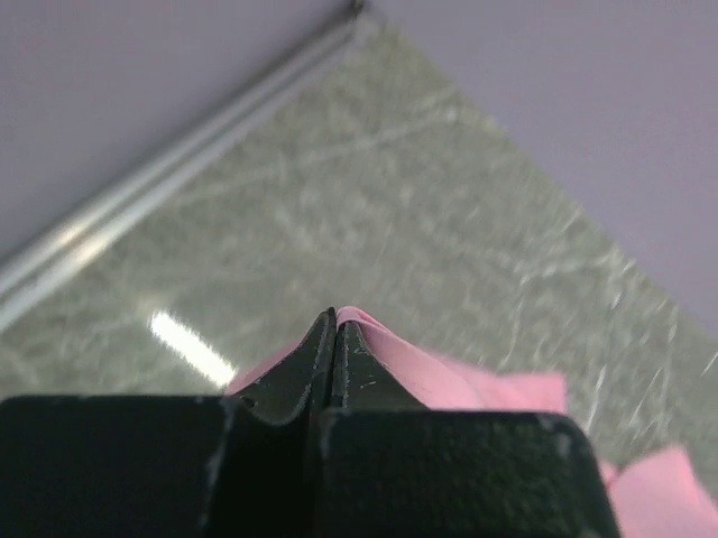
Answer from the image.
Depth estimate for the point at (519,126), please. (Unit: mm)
551 mm
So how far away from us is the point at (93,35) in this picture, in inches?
10.1 in
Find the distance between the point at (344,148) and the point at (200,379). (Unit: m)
0.268 m
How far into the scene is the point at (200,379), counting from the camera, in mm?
342 mm
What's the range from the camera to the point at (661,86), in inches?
17.2 in
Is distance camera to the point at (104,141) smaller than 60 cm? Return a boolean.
true
